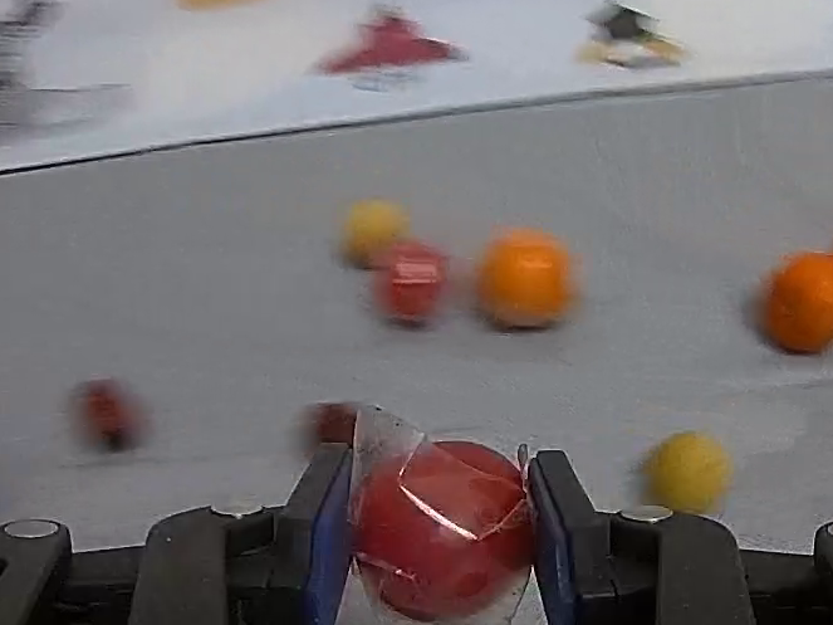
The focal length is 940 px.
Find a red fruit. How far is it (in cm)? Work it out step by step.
Position in the image: (441, 522)
Edge pixels: (422, 446), (462, 617)
Span in the image = sqrt((462 - 422)^2 + (617 - 446)^2) = 176 px
True span: about 2.5 cm
Depth = focal length * true span / span in the image = 940 * 2.5 / 176 = 13.4 cm
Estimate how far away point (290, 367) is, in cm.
35.3
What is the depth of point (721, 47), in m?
0.499
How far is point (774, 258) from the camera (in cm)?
37.0
